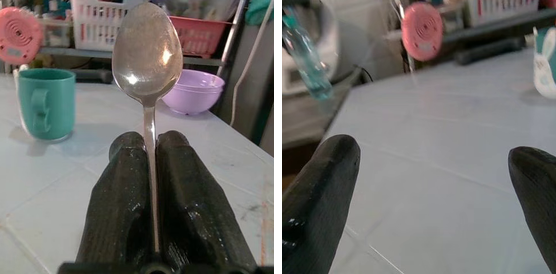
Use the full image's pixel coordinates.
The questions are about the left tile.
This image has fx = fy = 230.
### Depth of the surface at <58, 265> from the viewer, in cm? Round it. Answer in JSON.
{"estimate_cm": 17}

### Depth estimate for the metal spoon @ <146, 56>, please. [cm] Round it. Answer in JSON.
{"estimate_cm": 12}

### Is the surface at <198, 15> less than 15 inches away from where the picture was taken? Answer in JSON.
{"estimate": false}

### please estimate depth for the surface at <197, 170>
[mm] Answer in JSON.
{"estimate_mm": 66}

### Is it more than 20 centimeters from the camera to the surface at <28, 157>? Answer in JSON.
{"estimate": true}

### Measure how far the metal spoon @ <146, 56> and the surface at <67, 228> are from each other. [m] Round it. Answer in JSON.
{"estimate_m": 0.17}

